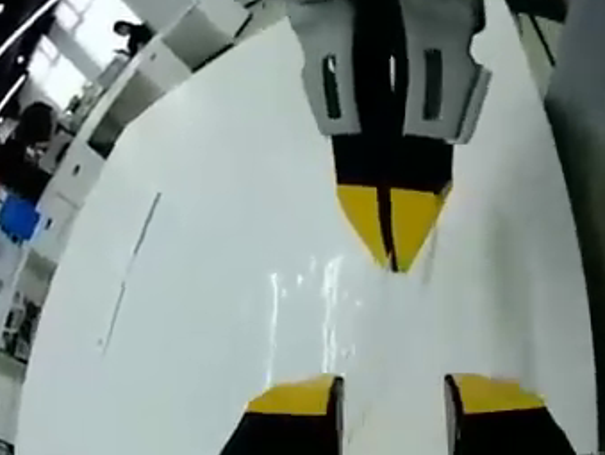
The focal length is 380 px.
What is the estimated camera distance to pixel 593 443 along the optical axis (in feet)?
0.412

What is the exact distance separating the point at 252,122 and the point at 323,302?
1.103 feet

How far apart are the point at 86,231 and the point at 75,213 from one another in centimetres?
155.6

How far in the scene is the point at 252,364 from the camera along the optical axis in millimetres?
301

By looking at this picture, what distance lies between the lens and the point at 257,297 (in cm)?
33.8

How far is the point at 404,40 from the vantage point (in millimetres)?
139

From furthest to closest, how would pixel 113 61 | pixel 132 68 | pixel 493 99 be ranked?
pixel 113 61 > pixel 132 68 > pixel 493 99

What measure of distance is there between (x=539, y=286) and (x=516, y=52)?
23.6 centimetres

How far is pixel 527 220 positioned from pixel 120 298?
1.797 feet

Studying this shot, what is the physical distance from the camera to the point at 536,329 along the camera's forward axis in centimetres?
17.8

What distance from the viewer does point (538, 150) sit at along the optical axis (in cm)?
22.9

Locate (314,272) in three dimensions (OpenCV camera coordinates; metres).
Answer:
(0.010, 0.036, 0.310)

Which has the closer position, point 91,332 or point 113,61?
point 91,332

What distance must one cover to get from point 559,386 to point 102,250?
77.4cm

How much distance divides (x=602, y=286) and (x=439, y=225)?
121 mm

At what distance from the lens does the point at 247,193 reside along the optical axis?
1.436 feet

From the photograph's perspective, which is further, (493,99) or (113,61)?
(113,61)

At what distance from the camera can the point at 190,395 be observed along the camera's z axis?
13.10 inches

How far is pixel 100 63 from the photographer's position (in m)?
4.907

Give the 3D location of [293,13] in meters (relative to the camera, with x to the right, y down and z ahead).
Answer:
(-0.008, -0.090, 0.143)

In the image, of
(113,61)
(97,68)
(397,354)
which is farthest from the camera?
(97,68)

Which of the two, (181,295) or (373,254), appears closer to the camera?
(373,254)

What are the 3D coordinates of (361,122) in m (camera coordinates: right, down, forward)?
(0.024, -0.044, 0.153)
